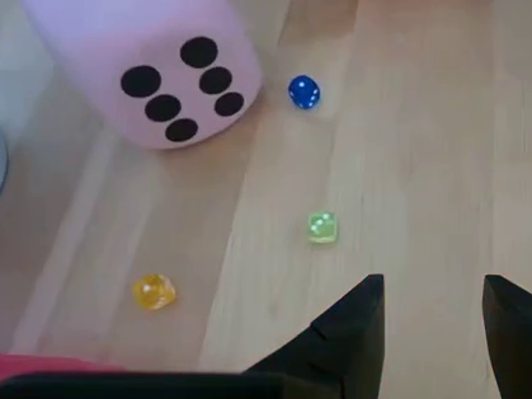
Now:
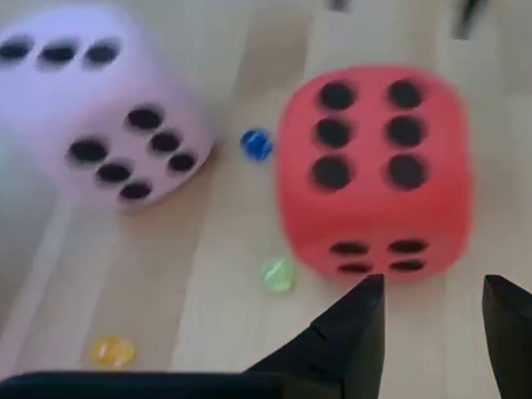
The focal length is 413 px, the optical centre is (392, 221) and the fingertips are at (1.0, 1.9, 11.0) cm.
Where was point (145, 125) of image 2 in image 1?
[196, 61]
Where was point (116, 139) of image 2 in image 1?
[167, 72]
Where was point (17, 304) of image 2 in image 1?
[58, 238]
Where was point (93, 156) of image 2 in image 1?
[143, 89]
